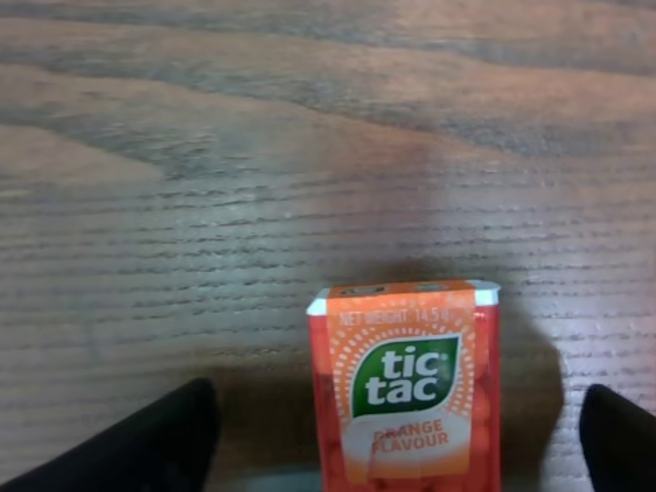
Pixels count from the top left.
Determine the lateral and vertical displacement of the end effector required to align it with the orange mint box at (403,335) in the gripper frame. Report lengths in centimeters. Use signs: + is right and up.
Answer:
[+0.3, +2.2]
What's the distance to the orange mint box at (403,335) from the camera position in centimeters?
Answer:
8.5
